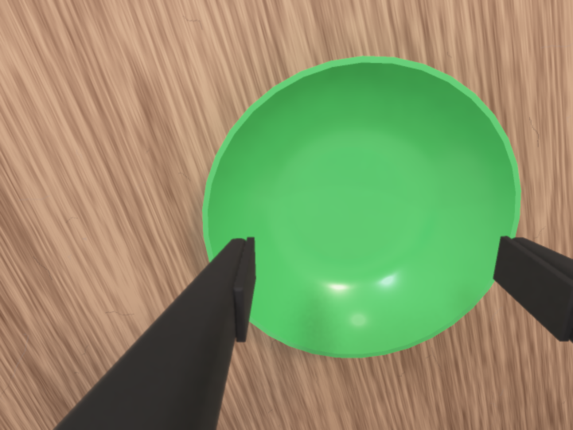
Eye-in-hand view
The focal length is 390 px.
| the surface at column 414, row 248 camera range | 26.3 cm |
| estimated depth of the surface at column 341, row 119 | 23.2 cm |
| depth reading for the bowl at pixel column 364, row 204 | 25.6 cm |
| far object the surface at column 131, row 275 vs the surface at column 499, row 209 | the surface at column 131, row 275 |
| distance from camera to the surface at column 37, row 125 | 24.1 cm |
